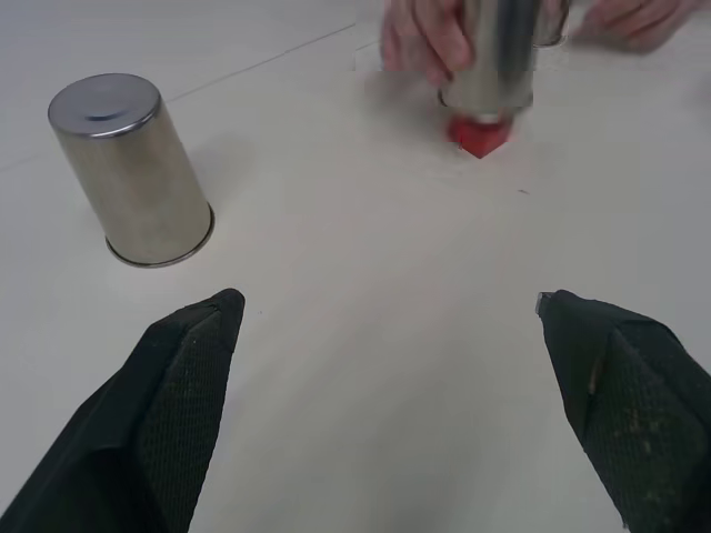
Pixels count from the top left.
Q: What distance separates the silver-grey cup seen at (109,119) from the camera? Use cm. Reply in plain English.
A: In this image, the depth of the silver-grey cup seen at (109,119) is roughly 19.0 centimetres.
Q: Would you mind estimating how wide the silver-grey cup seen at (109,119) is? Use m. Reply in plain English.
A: The real width of the silver-grey cup seen at (109,119) is roughly 0.051 metres.
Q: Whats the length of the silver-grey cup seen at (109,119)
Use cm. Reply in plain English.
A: At its longest, the silver-grey cup seen at (109,119) measures roughly 9.8 centimetres.
